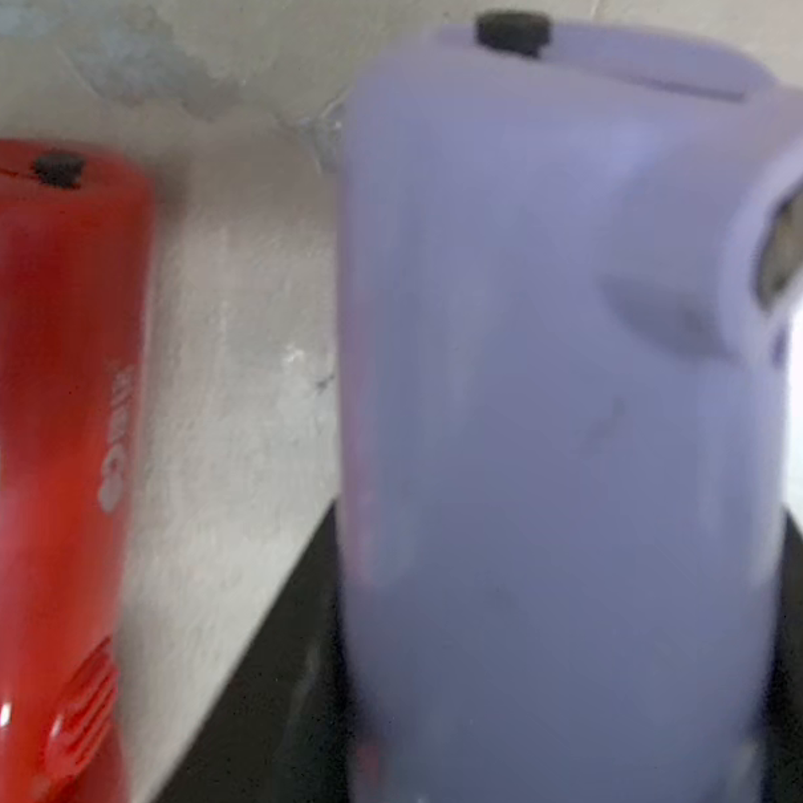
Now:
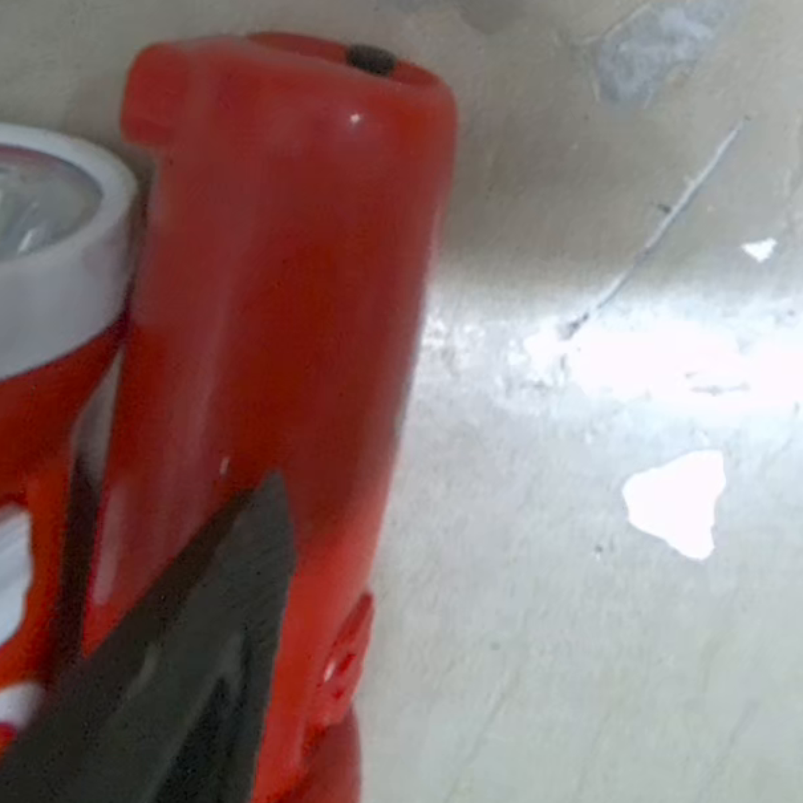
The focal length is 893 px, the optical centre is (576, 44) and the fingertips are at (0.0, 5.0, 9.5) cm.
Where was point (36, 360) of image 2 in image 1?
out of view
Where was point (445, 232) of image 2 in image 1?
[167, 313]
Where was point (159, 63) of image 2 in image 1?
out of view
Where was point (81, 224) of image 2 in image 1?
out of view
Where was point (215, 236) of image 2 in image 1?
out of view
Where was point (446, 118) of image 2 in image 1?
[136, 216]
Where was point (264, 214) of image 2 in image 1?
out of view
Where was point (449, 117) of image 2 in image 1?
[141, 213]
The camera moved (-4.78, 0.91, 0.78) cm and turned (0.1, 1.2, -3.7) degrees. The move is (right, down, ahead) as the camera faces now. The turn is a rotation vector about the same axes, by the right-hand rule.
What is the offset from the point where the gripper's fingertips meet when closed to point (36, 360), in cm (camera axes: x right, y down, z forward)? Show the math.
In image 1: out of view, so can't triangulate
Depth ≈ 9.8 cm
Right of the camera ≈ -5.9 cm
Down from the camera ≈ 3.2 cm
Offset = (right, down, depth) − fingertips = (-5.9, 3.2, 9.8) − (0.0, 5.0, 9.5) = (-5.9, -1.8, 0.3) cm
Would closing now pinch that exact spot? no
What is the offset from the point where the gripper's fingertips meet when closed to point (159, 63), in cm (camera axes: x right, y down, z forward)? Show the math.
In image 1: out of view, so can't triangulate
Depth ≈ 10.4 cm
Right of the camera = (x − centre x) × depth / focal length = (159 − 576) × 10.4 / 893 = -4.9 cm
Down from the camera = (y − centre y) × depth / focal length = (63 − 44) × 10.4 / 893 = 0.2 cm
Offset = (right, down, depth) − fingertips = (-4.9, 0.2, 10.4) − (0.0, 5.0, 9.5) = (-4.9, -4.8, 0.9) cm
Would closing now pinch that exact spot? no
